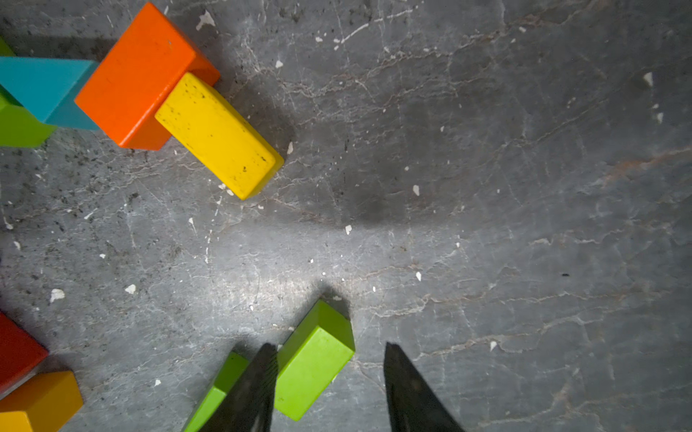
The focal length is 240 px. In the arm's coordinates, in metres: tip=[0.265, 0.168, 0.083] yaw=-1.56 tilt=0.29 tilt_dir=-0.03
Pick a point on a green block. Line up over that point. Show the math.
Green block: at (318, 350)
Where the gripper would land: (335, 274)
Offset right in the image ≈ -0.010 m
Offset up in the image ≈ -0.033 m
Image right, in the arm's axes = (cos(yaw), sin(yaw)) = (cos(-1.56), sin(-1.56)) = (0.011, -1.000)
Image up, in the arm's axes = (-sin(yaw), cos(yaw)) = (1.000, 0.011)
Move = offset right × image right + offset up × image up = -0.010 × (0.011, -1.000) + (-0.033) × (1.000, 0.011) = (-0.033, 0.010) m
Target = tip + move = (0.265, 0.168) + (-0.033, 0.010) = (0.232, 0.178) m
Length of the move = √((-0.033)² + 0.010²) = 0.034 m
Lined up before the move (within 0.02 m)? 0.034 ≥ 0.02, so no
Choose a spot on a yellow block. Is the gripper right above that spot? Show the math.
Yellow block: at (200, 119)
Where the gripper would land: (335, 274)
Offset right in the image ≈ -0.068 m
Offset up in the image ≈ 0.090 m
Image right, in the arm's axes = (cos(yaw), sin(yaw)) = (cos(-1.56), sin(-1.56)) = (0.011, -1.000)
Image up, in the arm's axes = (-sin(yaw), cos(yaw)) = (1.000, 0.011)
Move = offset right × image right + offset up × image up = -0.068 × (0.011, -1.000) + 0.090 × (1.000, 0.011) = (0.089, 0.069) m
Target = tip + move = (0.265, 0.168) + (0.089, 0.069) = (0.354, 0.237) m
Length of the move = √(0.089² + 0.069²) = 0.113 m
Lined up (within 0.02 m)? 0.113 ≥ 0.02, so no
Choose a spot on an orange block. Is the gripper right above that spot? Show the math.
Orange block: at (128, 87)
Where the gripper would land: (335, 274)
Offset right in the image ≈ -0.101 m
Offset up in the image ≈ 0.103 m
Image right, in the arm's axes = (cos(yaw), sin(yaw)) = (cos(-1.56), sin(-1.56)) = (0.011, -1.000)
Image up, in the arm's axes = (-sin(yaw), cos(yaw)) = (1.000, 0.011)
Move = offset right × image right + offset up × image up = -0.101 × (0.011, -1.000) + 0.103 × (1.000, 0.011) = (0.102, 0.102) m
Target = tip + move = (0.265, 0.168) + (0.102, 0.102) = (0.367, 0.270) m
Length of the move = √(0.102² + 0.102²) = 0.144 m
Lined up (within 0.02 m)? 0.144 ≥ 0.02, so no
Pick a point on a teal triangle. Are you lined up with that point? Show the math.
Teal triangle: at (49, 99)
Where the gripper would land: (335, 274)
Offset right in the image ≈ -0.140 m
Offset up in the image ≈ 0.098 m
Image right, in the arm's axes = (cos(yaw), sin(yaw)) = (cos(-1.56), sin(-1.56)) = (0.011, -1.000)
Image up, in the arm's axes = (-sin(yaw), cos(yaw)) = (1.000, 0.011)
Move = offset right × image right + offset up × image up = -0.140 × (0.011, -1.000) + 0.098 × (1.000, 0.011) = (0.096, 0.141) m
Target = tip + move = (0.265, 0.168) + (0.096, 0.141) = (0.361, 0.309) m
Length of the move = √(0.096² + 0.141²) = 0.171 m
Lined up (within 0.02 m)? 0.171 ≥ 0.02, so no
